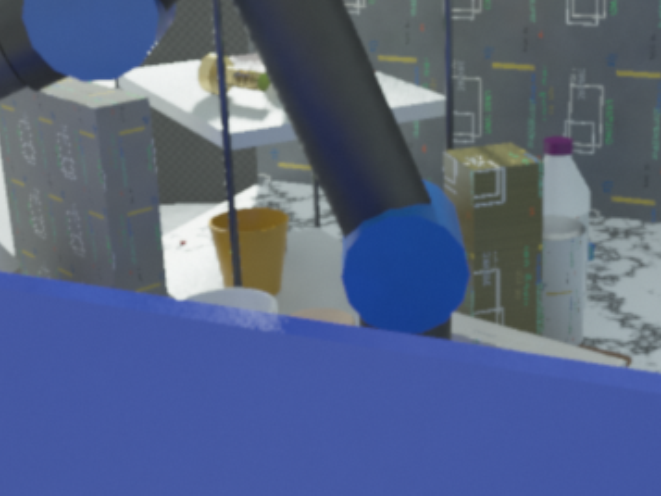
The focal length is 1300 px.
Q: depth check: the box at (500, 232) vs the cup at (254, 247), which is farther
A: The cup
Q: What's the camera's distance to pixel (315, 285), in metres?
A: Around 1.40 m
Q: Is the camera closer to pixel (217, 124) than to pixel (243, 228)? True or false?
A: True
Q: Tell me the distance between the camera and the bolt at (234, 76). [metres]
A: Around 1.26 m
